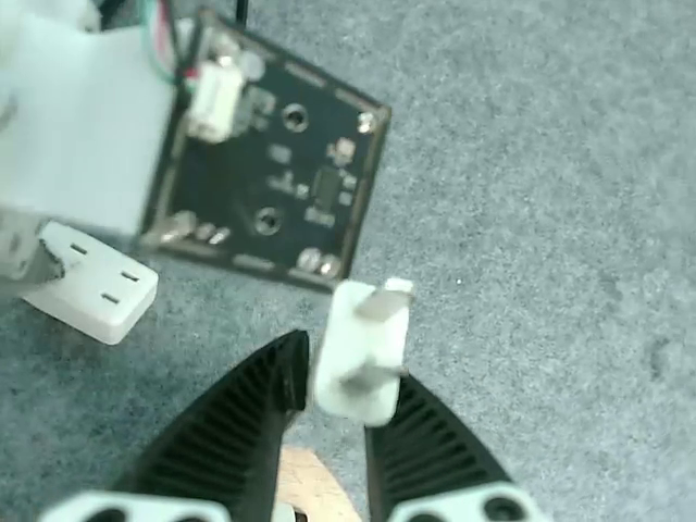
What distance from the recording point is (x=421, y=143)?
22.9 centimetres

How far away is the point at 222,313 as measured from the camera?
21.5 centimetres

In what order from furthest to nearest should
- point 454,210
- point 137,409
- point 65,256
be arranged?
point 454,210 → point 137,409 → point 65,256

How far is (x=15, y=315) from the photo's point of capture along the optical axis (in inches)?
7.90

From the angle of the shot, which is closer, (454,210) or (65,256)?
(65,256)

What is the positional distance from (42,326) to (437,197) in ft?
0.588

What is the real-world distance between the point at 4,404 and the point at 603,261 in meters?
0.279

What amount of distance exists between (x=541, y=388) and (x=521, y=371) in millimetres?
14

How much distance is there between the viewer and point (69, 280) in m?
0.186

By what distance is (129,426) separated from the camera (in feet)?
0.685

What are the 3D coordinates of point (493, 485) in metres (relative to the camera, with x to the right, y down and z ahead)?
(0.022, 0.036, 0.080)

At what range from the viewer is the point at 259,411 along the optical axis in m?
0.101

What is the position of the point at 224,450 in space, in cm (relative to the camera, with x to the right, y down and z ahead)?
(-2.5, 3.4, 8.9)

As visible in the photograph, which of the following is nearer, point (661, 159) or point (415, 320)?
point (415, 320)

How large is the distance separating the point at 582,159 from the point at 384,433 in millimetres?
201

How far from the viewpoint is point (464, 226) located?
0.768 feet

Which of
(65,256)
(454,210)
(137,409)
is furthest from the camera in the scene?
(454,210)

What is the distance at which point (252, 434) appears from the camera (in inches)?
3.74

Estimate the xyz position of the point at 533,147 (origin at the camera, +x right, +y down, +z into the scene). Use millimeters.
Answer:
(84, -56, 240)

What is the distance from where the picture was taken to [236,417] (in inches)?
3.83

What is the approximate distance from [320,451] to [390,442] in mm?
141

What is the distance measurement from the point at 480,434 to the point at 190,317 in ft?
0.479

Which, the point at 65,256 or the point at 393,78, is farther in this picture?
the point at 393,78
